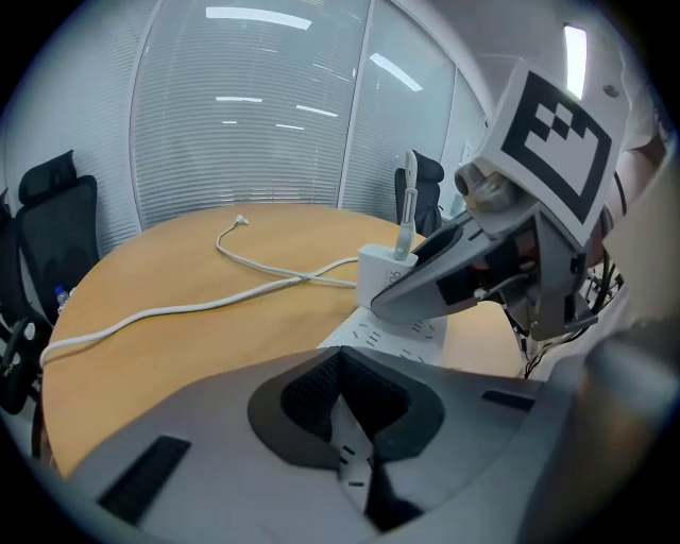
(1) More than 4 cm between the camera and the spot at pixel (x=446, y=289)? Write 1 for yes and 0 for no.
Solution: 1
